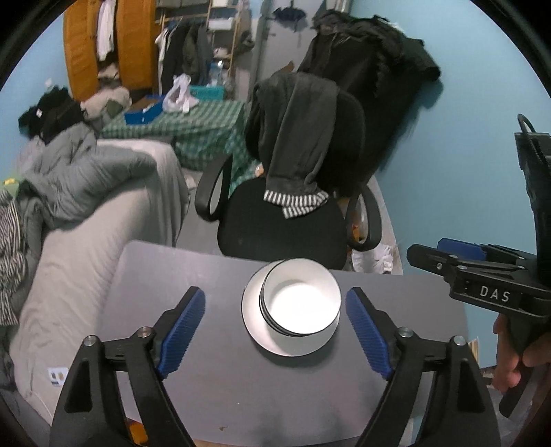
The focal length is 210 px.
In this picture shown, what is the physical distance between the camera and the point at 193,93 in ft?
4.772

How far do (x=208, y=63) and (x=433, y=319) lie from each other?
215.6cm

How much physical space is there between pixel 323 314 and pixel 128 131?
1.639m

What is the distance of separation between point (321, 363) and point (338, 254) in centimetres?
45.2

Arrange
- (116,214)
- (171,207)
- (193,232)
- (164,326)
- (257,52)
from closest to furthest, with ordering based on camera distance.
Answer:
1. (164,326)
2. (116,214)
3. (171,207)
4. (193,232)
5. (257,52)

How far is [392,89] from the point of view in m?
0.642

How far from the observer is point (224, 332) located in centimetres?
34.2

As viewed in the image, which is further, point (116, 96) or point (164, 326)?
point (116, 96)

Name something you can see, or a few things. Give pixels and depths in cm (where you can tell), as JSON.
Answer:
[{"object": "bed", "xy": [85, 247]}, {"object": "grey table", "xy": [192, 378], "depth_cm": 28.4}, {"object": "white plate", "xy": [292, 347], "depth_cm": 30.1}, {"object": "blue wall", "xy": [465, 172]}, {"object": "black office chair", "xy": [282, 224], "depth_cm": 76.3}]

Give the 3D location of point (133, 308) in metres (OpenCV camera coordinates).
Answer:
(-0.272, 0.148, 0.323)

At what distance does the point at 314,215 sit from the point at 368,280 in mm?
408

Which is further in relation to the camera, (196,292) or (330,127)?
(330,127)

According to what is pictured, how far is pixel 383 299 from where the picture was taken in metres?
0.423

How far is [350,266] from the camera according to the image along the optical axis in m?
0.928

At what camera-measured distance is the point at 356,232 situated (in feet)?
3.312

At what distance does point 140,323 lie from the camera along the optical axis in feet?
1.026

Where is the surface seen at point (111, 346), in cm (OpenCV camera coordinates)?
(-7.5, 5.3, 6.5)

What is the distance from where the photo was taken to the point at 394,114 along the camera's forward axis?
77.9 cm
